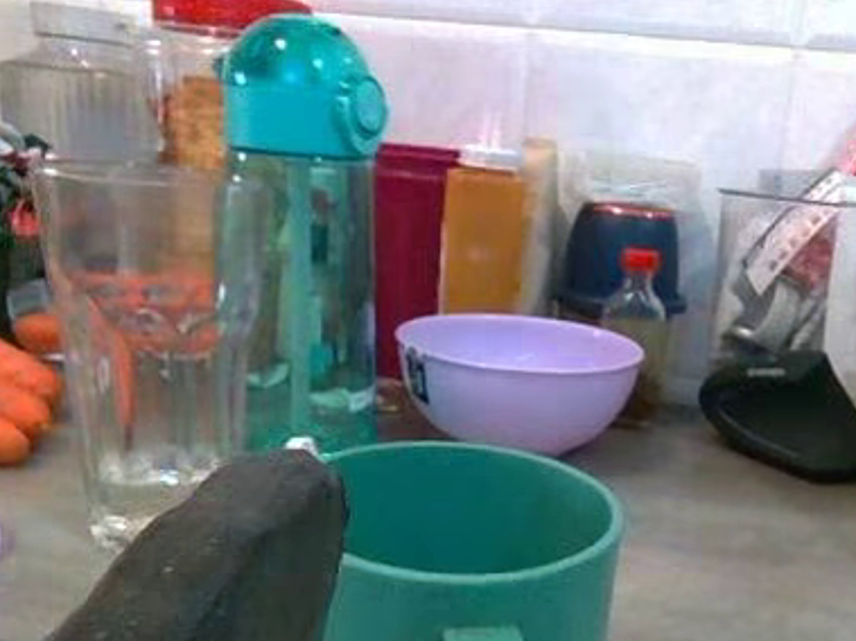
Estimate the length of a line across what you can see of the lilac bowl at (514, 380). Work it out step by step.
Actual size ≈ 12.1 cm
Endpoints: (402, 362), (625, 399)
Size in the image = √((625 - 402)² + (399 - 362)²) = 226 px
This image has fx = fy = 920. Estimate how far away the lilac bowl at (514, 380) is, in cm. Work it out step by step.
Distance from the camera = focal length · actual size / size in the image = 920 · 12.1 / 226 = 49.3 cm
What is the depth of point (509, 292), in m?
0.614
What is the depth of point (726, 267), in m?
0.604
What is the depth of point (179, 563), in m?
0.070
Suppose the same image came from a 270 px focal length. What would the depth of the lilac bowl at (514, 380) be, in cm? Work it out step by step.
Distance from the camera = focal length · actual size / size in the image = 270 · 12.1 / 226 = 14.5 cm
